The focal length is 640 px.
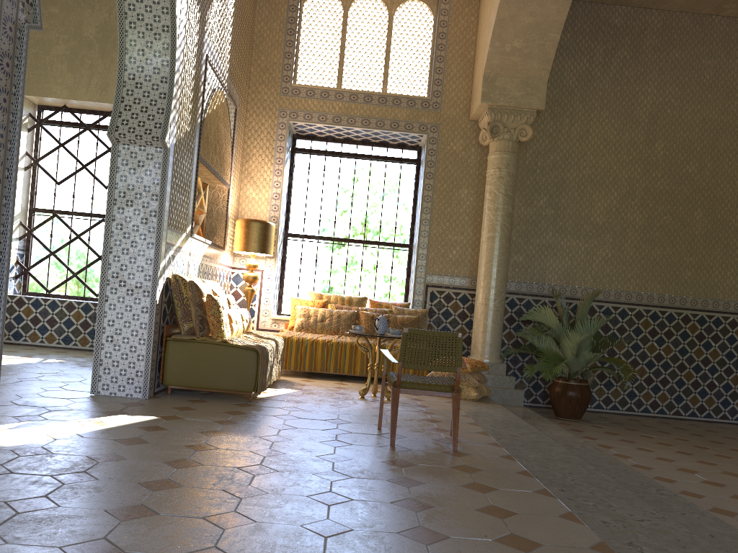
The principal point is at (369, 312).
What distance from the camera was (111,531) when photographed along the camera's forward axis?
3.59m

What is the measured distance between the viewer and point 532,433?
798cm

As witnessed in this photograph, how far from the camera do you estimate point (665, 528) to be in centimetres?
457

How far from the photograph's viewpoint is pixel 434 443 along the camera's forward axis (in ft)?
22.2

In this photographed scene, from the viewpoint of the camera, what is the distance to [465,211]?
13.0 m

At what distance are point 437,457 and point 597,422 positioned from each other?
6.75 metres

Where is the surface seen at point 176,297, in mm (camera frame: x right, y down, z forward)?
(-2553, -201, 8481)

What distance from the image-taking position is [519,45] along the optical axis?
451 inches

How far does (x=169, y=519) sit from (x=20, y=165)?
11558mm

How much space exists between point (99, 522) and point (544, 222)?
36.4 feet

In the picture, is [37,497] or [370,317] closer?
[37,497]

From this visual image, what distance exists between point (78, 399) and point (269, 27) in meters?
8.70

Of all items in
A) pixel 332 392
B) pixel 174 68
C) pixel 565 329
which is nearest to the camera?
pixel 174 68

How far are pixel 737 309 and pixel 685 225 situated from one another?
205 cm

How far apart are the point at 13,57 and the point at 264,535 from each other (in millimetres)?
3552

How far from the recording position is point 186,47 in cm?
829

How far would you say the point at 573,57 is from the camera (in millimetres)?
13014

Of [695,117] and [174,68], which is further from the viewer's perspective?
[695,117]

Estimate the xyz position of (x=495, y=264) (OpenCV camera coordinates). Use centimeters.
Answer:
(239, -90, 1208)

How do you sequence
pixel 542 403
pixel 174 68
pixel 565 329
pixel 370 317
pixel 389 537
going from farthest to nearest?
1. pixel 542 403
2. pixel 370 317
3. pixel 565 329
4. pixel 174 68
5. pixel 389 537

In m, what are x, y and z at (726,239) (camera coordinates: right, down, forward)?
(7.35, -1.50, 13.14)

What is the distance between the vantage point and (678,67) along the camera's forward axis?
13.1 metres

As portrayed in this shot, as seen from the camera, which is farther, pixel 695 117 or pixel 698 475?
pixel 695 117
